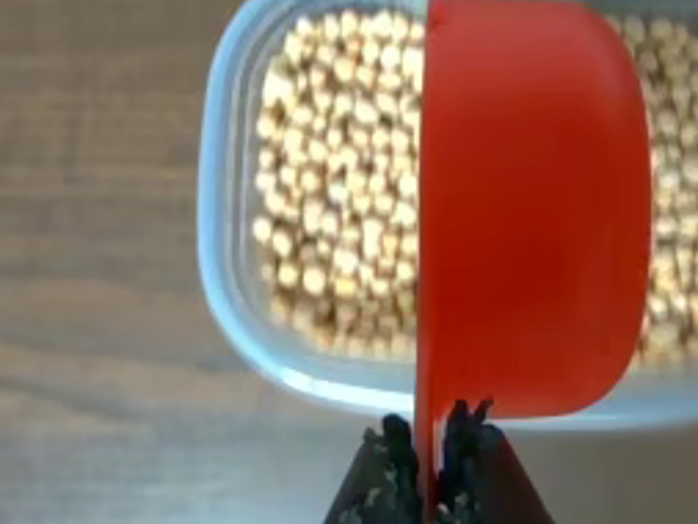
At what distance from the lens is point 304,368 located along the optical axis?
8.98 inches

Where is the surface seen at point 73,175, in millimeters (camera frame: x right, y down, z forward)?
(-93, -30, 309)

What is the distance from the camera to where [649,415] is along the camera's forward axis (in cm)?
22.2

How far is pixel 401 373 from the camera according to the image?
23.0 centimetres

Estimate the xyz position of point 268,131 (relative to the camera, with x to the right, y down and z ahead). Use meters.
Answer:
(-0.021, -0.035, 0.237)

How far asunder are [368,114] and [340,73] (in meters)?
0.013

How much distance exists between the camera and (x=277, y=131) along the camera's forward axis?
0.238 meters

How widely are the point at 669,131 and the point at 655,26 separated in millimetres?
30

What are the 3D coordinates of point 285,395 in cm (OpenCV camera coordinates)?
(-2.0, 4.3, 30.1)

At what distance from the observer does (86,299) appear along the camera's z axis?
0.308 metres

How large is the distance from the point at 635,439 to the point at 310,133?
14.6 cm

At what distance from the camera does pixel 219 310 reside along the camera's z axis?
23.0 cm

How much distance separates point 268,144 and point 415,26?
0.053 meters

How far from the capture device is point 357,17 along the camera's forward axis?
0.240 meters

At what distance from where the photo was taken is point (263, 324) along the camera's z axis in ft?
0.759

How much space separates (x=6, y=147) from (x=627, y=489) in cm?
23.6

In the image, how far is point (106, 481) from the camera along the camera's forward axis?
307 millimetres
